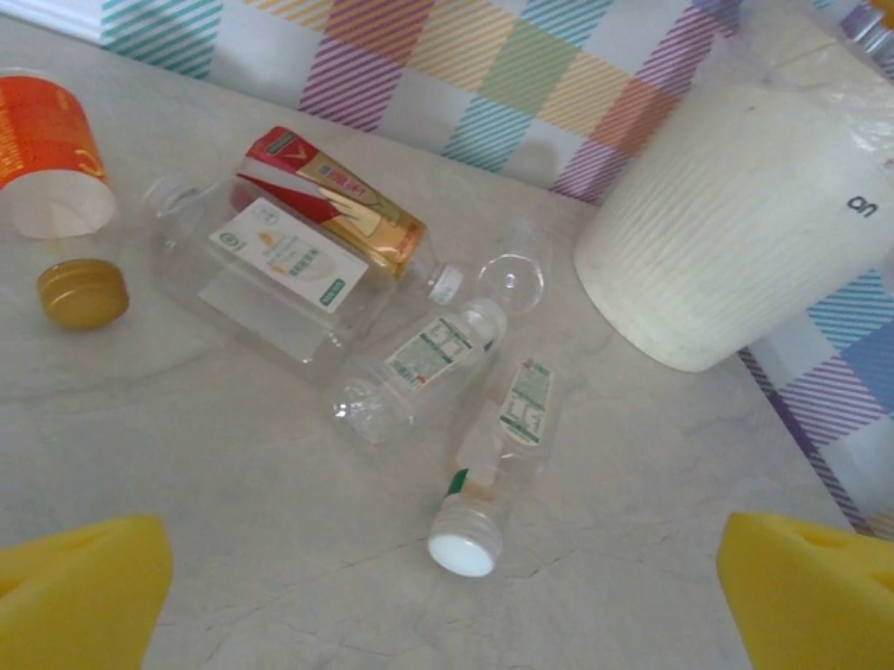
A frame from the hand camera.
Operator: Determine if the bottle located at (x=504, y=452) is positioned left of the end effector. Yes or no?
Robot: No
Operator: The gold cap located at (x=81, y=292) - right of the hand or not? Yes or no?
Robot: No
Operator: If we only count the gripper's forward direction, how far is the gold cap located at (x=81, y=292) from the fingertips? Answer in meters. Round it. Reply in plain English.
Robot: Ignoring sideways offset, the gold cap located at (x=81, y=292) is ahead of the fingertips along the approach axis by 0.19 metres.
Operator: Would the bottle located at (x=504, y=452) remain out ahead of the end effector after it moves 0.09 metres forward? Yes or no?
Robot: Yes
